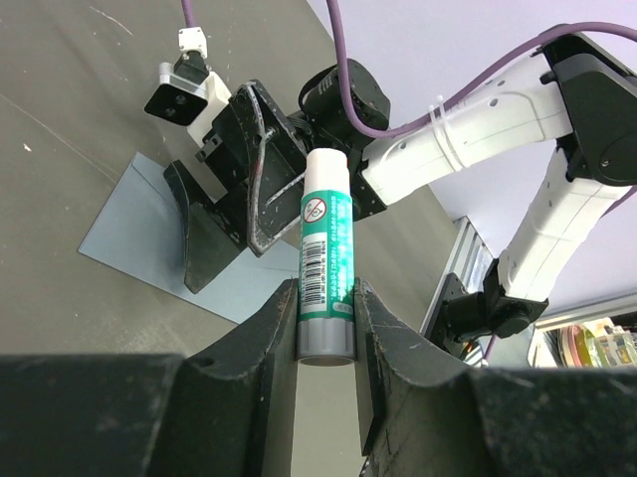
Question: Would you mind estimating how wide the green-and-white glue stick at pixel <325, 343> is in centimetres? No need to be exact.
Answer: 2 centimeters

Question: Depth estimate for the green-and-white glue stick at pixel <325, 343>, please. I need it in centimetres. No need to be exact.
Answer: 12 centimeters

